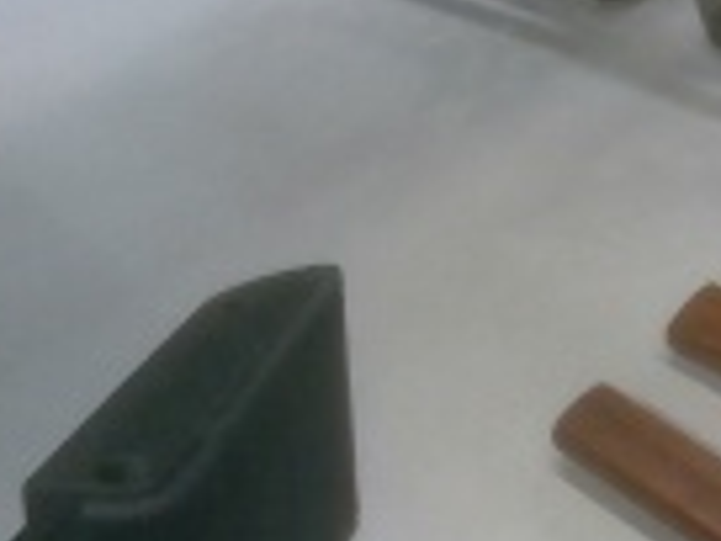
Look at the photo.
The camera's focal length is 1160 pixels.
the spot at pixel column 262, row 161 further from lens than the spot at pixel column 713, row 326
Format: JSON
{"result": true}

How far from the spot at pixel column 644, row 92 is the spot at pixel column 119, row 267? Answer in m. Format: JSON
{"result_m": 0.15}

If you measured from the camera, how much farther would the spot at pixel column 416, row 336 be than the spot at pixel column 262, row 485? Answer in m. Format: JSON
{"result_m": 0.19}

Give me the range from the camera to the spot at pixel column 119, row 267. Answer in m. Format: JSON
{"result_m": 0.34}

